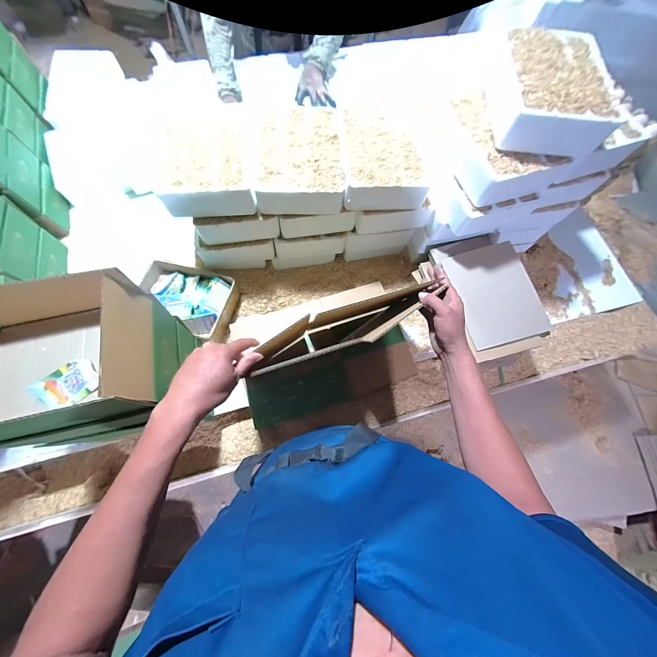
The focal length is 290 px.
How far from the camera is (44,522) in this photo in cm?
62.1

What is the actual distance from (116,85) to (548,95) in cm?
126.8

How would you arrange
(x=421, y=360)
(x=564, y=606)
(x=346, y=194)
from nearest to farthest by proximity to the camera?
(x=564, y=606) < (x=346, y=194) < (x=421, y=360)

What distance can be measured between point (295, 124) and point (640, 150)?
2.958 ft

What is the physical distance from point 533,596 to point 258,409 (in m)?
0.59

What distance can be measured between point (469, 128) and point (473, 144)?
0.03 meters

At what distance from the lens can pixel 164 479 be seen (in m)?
0.33

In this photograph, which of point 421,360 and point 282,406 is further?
point 421,360

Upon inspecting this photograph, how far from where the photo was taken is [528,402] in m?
1.42

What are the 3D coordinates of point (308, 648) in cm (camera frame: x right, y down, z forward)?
(-1.0, 15.5, 13.9)

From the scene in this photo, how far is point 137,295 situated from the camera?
47.4 cm

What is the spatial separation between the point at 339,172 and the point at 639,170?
96.02 inches

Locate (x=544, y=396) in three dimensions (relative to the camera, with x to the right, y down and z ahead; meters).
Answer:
(1.044, 0.331, 1.383)

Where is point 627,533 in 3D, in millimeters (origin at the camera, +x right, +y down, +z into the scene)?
(1348, 924, 1288)

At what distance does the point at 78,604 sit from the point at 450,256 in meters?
0.84

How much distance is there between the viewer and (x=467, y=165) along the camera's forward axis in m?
0.59

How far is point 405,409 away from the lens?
75.0cm

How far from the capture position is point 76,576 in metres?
0.28

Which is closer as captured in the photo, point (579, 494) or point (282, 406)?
point (282, 406)

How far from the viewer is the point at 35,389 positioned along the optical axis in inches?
16.80

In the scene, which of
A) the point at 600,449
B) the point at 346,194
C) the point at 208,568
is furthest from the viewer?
the point at 600,449

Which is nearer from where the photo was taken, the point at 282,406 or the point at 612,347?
the point at 282,406

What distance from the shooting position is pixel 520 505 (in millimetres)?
367
